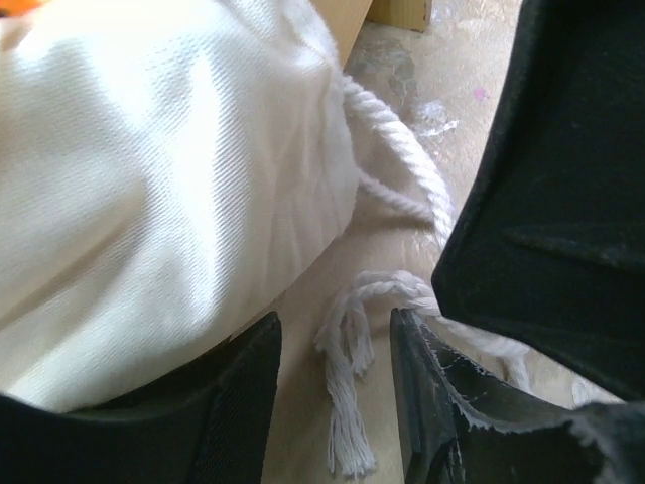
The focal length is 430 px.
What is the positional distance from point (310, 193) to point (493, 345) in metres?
0.10

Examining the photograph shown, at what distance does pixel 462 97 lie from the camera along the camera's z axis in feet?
0.62

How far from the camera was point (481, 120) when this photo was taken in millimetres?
183

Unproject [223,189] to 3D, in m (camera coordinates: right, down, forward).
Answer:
(-0.015, -0.008, 0.069)

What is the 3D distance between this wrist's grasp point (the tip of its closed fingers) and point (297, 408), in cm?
4.1

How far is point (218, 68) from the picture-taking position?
2.61 inches

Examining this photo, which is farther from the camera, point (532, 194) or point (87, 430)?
point (532, 194)

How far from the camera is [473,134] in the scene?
18.1 centimetres

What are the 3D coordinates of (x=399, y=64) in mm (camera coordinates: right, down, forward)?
(36, -83, 200)

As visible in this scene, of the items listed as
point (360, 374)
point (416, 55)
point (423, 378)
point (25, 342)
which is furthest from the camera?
point (416, 55)

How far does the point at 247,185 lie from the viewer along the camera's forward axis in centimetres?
7.2

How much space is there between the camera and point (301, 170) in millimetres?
89

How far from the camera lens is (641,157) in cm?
5.0

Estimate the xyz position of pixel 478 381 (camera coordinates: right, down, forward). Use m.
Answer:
(0.031, 0.028, 0.083)

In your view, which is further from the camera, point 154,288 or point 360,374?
point 360,374

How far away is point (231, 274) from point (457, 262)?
0.167 ft

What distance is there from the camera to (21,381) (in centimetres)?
6.5

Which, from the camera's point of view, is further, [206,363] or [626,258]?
[206,363]

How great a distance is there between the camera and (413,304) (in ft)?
0.54

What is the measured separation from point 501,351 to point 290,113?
119 mm

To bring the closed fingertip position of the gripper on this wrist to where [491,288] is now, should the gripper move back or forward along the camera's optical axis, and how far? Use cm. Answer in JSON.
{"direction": "back", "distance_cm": 5.9}

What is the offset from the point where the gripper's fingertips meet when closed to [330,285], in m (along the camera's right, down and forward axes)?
(-0.004, -0.008, 0.025)

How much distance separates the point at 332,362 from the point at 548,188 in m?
0.12

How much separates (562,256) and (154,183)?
6.6 cm

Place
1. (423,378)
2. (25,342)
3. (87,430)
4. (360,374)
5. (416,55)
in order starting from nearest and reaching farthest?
(87,430), (25,342), (423,378), (360,374), (416,55)

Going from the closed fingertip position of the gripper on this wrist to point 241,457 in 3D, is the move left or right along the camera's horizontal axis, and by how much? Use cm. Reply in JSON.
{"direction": "left", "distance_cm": 2.4}

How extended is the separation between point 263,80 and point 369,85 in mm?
138
